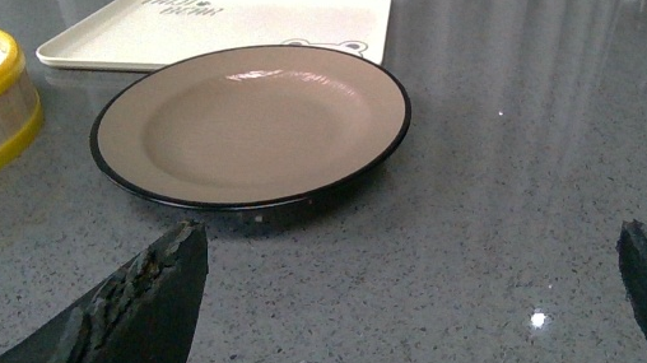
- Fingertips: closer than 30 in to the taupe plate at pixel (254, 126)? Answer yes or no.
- yes
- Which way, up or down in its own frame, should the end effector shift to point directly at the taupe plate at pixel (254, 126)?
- down
